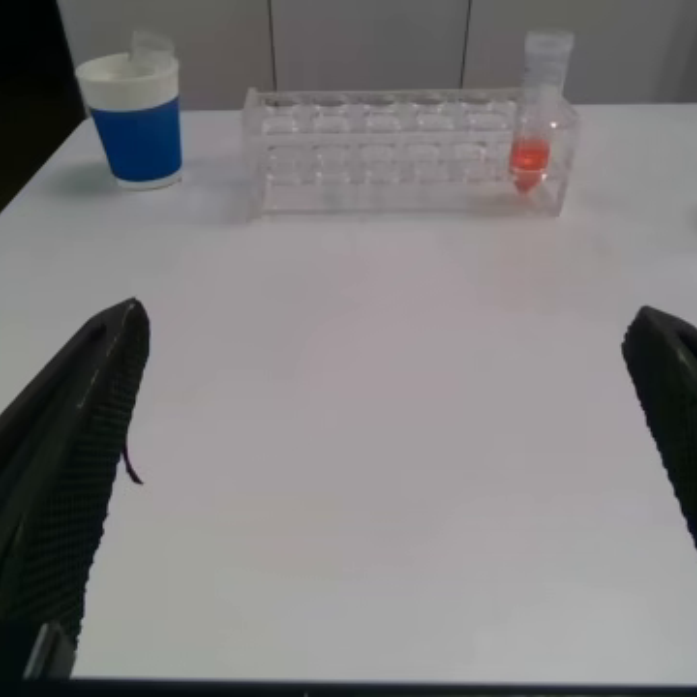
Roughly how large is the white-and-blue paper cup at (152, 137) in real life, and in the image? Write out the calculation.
Actual size ≈ 10.9 cm
Endpoints: (121, 54), (170, 183)
Apparent size = √((170 − 121)² + (183 − 54)²) = 138 px
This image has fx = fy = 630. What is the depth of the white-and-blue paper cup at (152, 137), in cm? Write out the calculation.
Distance from the camera = focal length × actual size / apparent size = 630 × 10.9 / 138 = 49.8 cm
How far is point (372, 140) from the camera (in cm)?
44.5
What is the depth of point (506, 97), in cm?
47.8
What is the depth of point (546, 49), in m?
0.416
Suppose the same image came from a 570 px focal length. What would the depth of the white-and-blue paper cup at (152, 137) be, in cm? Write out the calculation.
Distance from the camera = focal length × actual size / apparent size = 570 × 10.9 / 138 = 45.0 cm
